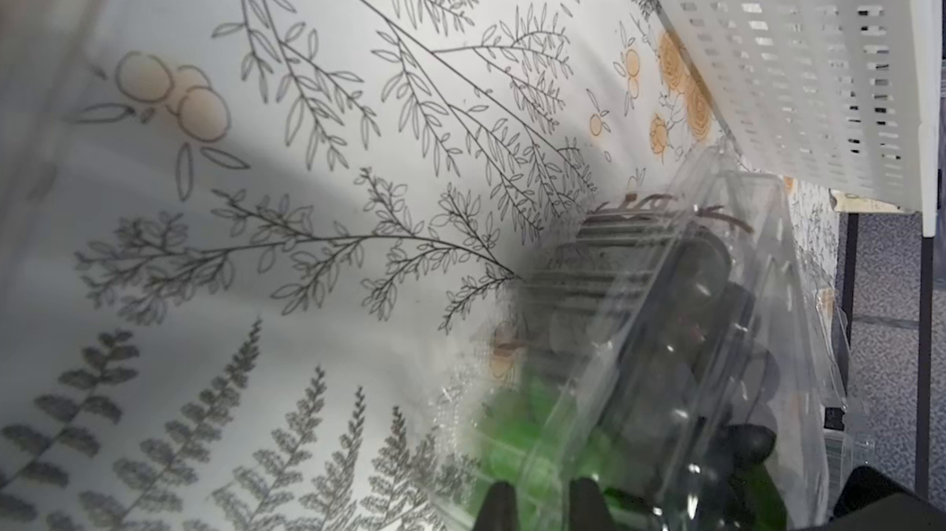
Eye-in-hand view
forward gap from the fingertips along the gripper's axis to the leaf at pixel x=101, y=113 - 2.2 centimeters.
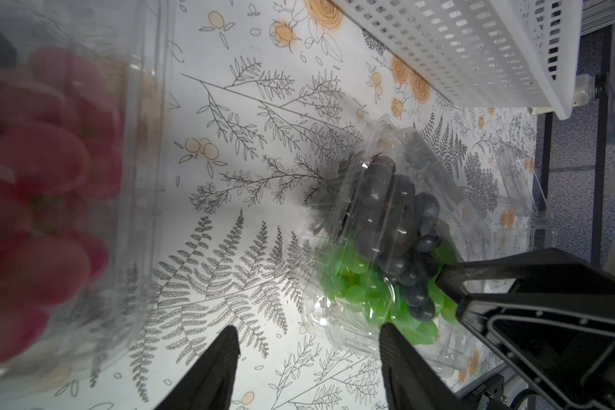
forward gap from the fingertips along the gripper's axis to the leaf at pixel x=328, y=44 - 16.8 centimeters.
